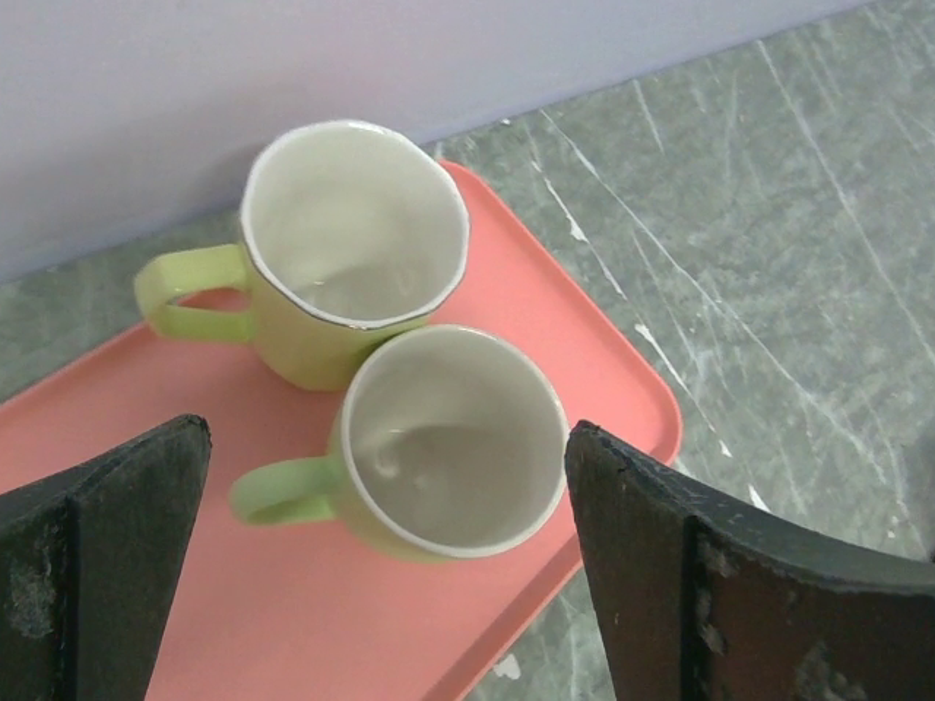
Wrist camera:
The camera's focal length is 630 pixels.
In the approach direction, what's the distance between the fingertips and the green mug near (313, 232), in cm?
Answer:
approximately 13.0cm
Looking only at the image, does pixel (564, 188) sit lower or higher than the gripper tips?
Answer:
higher
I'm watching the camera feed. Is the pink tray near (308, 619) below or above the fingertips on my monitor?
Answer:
below
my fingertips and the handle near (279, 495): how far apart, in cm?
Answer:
approximately 7.3cm
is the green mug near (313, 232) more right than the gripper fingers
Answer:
nope
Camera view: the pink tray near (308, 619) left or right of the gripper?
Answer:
left
